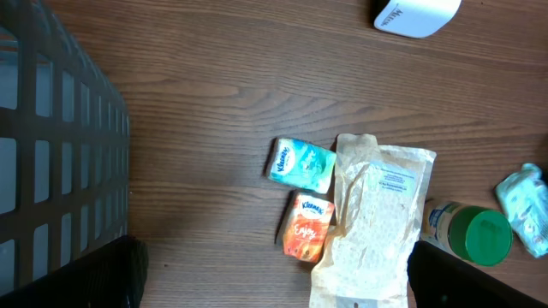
* **the white box-shaped barcode scanner vertical displacement from gripper boresight, wrist camera:** 7.4 centimeters up.
* **camera depth of the green-lidded jar:** 31.2 centimeters.
* **forward gap from fingertips along the gripper's axis to the white box-shaped barcode scanner:** 31.7 centimeters.
